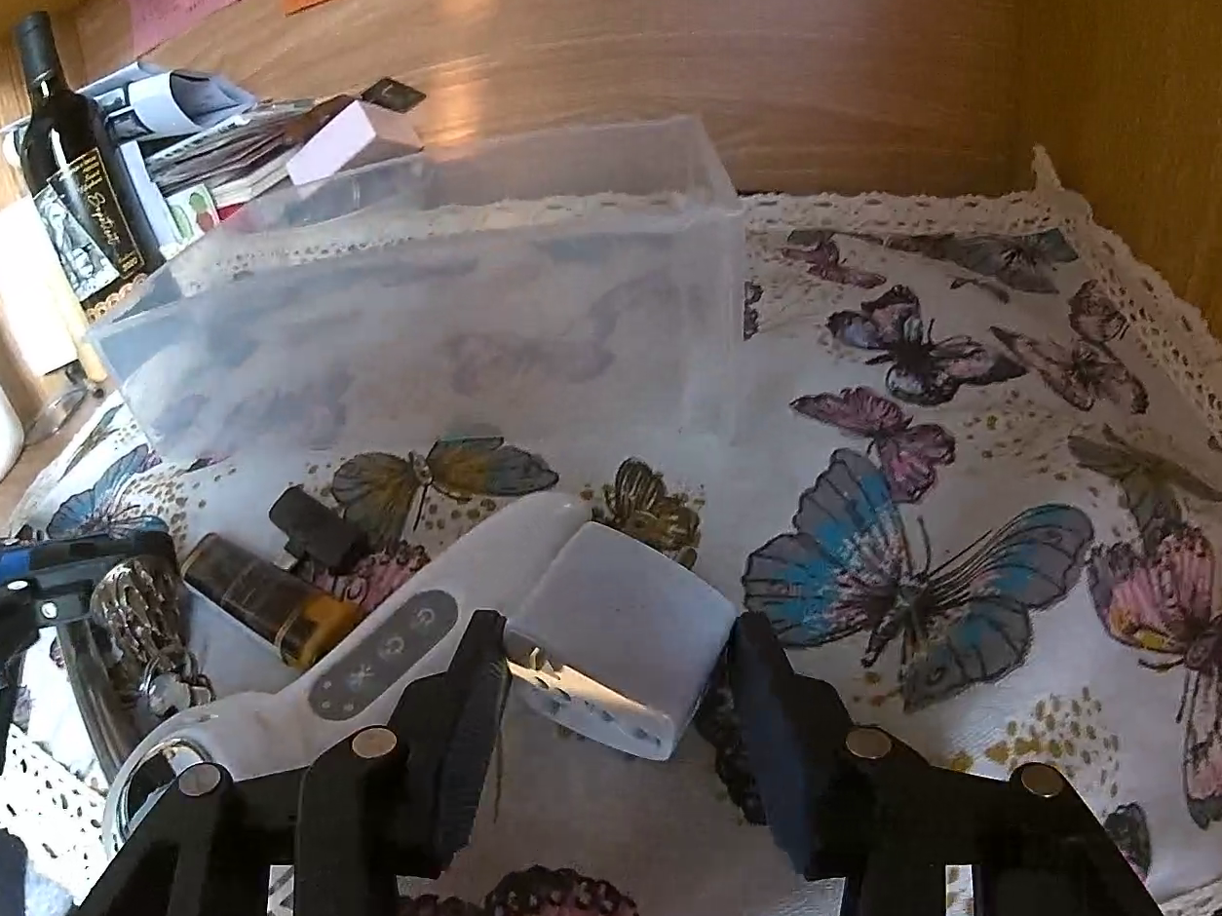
- depth to the white charger cube @ (618, 639): 101 millimetres
- the white charger cube @ (618, 639) width across: 35 millimetres
